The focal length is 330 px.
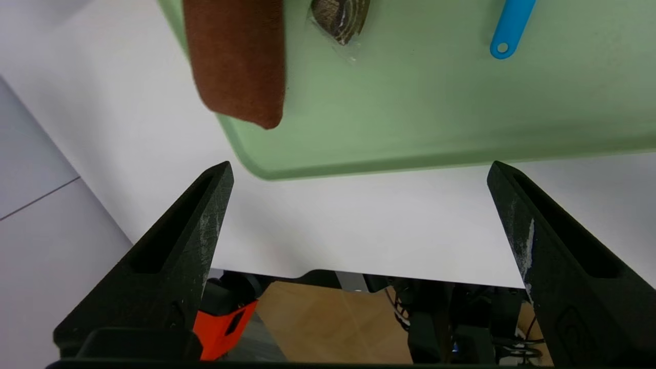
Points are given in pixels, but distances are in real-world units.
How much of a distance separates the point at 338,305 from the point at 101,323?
1.76m

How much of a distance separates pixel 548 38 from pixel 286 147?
0.747ft

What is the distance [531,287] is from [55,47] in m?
0.56

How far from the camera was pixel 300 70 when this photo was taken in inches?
11.03

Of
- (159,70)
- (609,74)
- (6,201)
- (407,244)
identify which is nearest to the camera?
(609,74)

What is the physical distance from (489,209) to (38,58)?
1.950 ft

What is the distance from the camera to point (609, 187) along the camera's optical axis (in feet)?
0.74

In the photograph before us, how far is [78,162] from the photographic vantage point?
579 millimetres

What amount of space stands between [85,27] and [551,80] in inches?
18.34

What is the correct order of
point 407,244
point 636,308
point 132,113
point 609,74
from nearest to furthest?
point 636,308 → point 609,74 → point 407,244 → point 132,113

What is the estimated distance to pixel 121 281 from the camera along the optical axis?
6.9 centimetres

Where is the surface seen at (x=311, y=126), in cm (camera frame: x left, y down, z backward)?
(1.7, -5.5, -30.6)

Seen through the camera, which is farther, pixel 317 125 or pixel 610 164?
pixel 317 125

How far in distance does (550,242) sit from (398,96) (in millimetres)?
195

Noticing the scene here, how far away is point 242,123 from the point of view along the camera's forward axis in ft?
1.13

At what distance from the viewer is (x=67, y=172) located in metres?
0.59

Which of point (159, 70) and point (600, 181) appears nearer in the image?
point (600, 181)

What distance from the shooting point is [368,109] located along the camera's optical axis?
0.27 metres

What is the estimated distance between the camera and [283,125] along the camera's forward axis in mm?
321

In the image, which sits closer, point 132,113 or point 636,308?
point 636,308

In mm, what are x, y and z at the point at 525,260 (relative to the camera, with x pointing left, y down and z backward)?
(-53, 20, -90)

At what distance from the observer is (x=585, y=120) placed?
208 mm

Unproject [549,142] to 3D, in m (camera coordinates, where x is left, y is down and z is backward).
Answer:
(-0.149, -0.030, -0.225)
